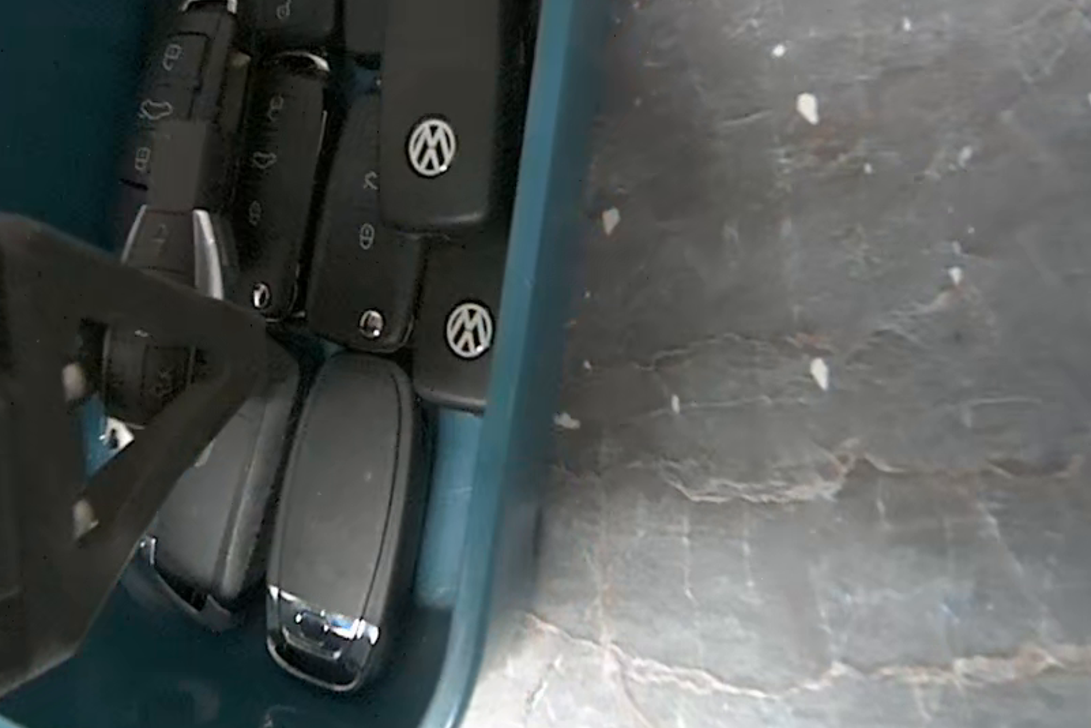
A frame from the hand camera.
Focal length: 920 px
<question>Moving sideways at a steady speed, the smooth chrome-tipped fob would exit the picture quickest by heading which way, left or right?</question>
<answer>left</answer>
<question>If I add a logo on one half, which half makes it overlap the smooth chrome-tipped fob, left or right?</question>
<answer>left</answer>
